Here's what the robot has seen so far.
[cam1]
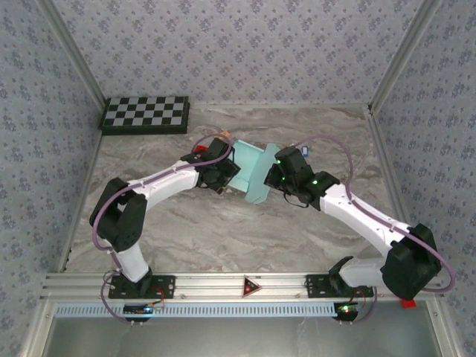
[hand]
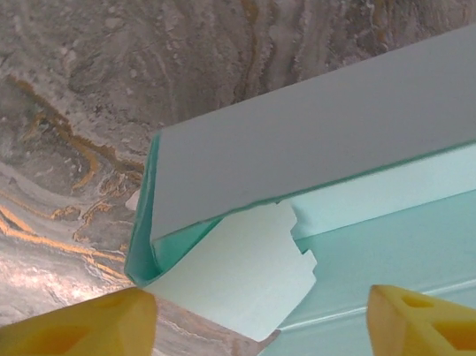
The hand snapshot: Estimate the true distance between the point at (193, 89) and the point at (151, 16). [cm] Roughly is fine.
Around 3 cm.
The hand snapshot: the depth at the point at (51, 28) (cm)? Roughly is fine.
Around 12 cm.
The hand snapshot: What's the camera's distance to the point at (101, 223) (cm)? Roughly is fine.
That's 15 cm.
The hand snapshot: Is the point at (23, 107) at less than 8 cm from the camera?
nope
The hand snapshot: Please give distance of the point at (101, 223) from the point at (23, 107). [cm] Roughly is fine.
Close to 5 cm.
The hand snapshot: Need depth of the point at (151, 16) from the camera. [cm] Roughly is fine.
13 cm.
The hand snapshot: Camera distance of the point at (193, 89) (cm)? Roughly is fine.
The depth is 14 cm.
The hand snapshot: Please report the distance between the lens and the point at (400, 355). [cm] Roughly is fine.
It's roughly 7 cm from the lens.
